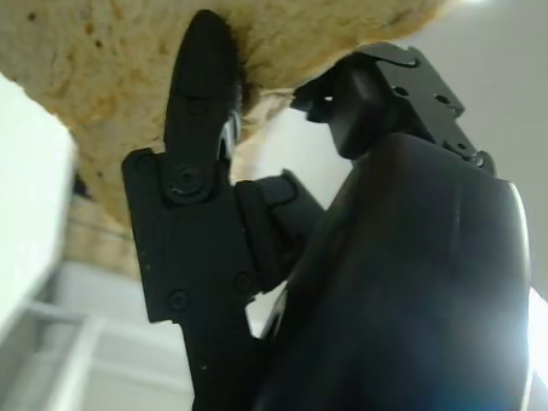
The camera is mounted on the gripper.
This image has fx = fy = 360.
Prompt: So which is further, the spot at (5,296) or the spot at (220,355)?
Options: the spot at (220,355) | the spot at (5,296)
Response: the spot at (5,296)

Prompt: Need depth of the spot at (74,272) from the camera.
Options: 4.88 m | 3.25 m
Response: 3.25 m

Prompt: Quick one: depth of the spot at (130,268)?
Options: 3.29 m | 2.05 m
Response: 3.29 m

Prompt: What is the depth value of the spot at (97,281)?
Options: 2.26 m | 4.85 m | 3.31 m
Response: 3.31 m

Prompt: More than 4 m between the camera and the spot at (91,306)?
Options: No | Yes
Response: No

